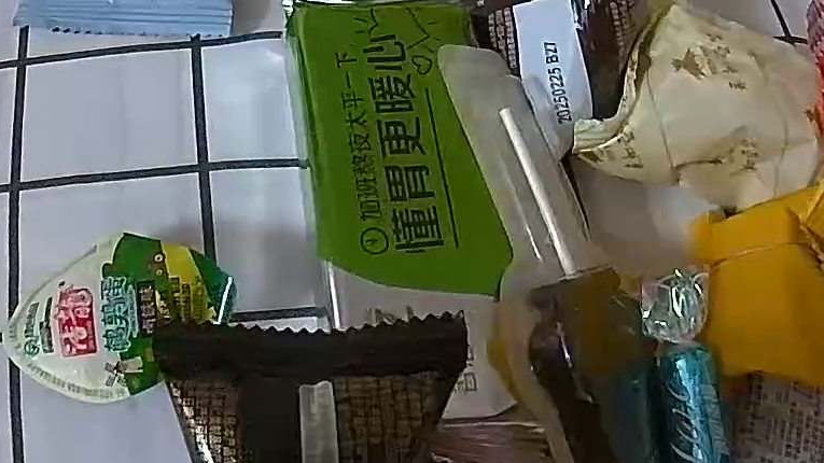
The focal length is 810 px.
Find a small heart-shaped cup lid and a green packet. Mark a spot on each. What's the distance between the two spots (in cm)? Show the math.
Small heart-shaped cup lid: at (115, 320), depth ≈ 16.6 cm
Green packet: at (389, 146), depth ≈ 17.6 cm
Gap in the image plane ≈ 7.0 cm
Depth gap = 17.6 - 16.6 = 1.0 cm
Straight-line distance = sqrt(gap in the image plane^2 + depth gap^2) = sqrt(7.0^2 + 1.0^2) = 7.1 cm
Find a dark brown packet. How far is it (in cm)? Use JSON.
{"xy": [563, 9], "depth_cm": 17.7}
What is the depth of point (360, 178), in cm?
17.5
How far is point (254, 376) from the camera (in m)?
0.129
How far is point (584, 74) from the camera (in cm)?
17.8
